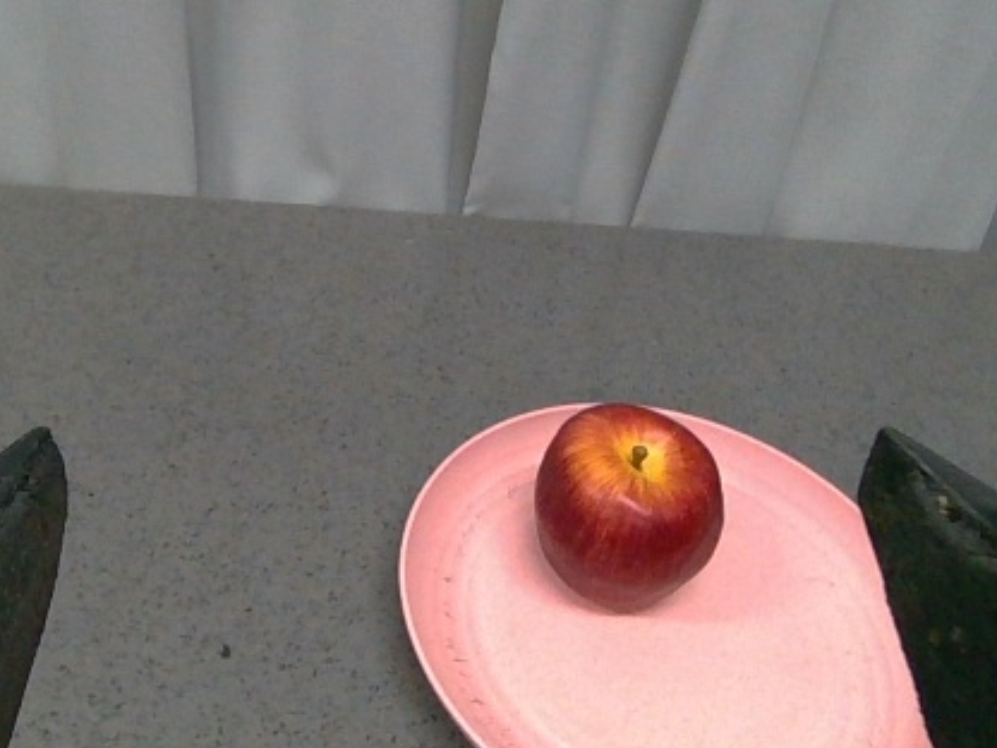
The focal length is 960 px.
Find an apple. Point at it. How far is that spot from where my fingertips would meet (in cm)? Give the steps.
Where the fingertips would meet: at (462, 458), depth ≈ 10.2 cm
Apple: at (631, 487), depth ≈ 38.5 cm
Forward = object depth - fingertip depth = 38.5 - 10.2 = 28.3 cm
Right of the fingertips ≈ 9.7 cm
Down from the fingertips ≈ 6.3 cm
Distance = sqrt(forward^2 + right^2 + down^2) = sqrt(28.3^2 + 9.7^2 + 6.3^2) = 30.6 cm
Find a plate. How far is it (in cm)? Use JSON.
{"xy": [741, 713], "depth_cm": 37.6}
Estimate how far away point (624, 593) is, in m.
0.391
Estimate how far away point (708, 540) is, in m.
0.387
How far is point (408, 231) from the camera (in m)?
0.697
